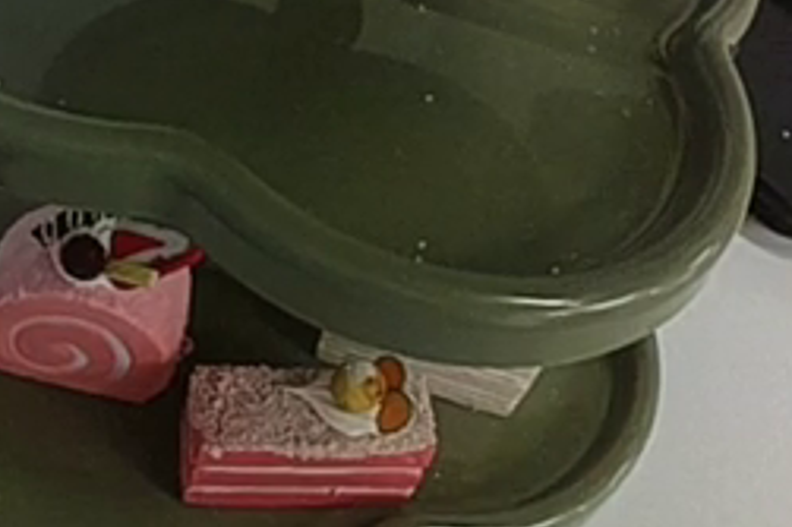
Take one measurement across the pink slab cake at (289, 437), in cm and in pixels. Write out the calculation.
Real size ≈ 6.7 cm
Edge pixels: (184, 437), (433, 437)
Size in pixels = 433 − 184 = 249 px
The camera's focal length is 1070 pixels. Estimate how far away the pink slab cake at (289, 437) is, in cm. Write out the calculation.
Depth = focal length × real size ÷ size in pixels = 1070 × 6.7 ÷ 249 = 28.8 cm
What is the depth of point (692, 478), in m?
0.321
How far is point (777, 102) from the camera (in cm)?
48.3
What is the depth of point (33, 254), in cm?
28.4
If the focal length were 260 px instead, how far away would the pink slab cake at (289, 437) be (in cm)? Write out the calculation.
Depth = focal length × real size ÷ size in pixels = 260 × 6.7 ÷ 249 = 7.0 cm
